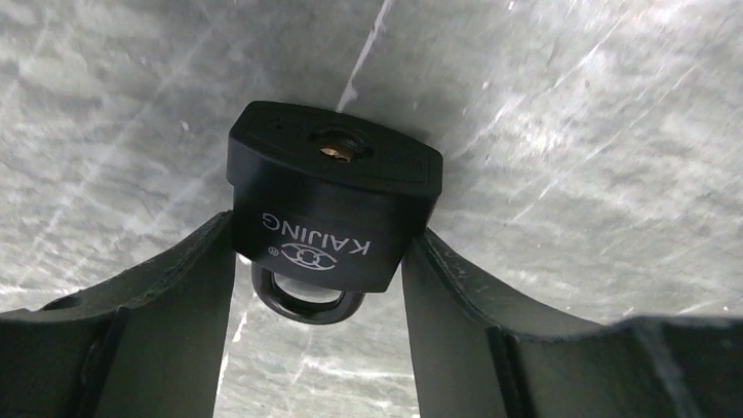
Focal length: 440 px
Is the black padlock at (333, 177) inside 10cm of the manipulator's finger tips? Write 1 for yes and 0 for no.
1
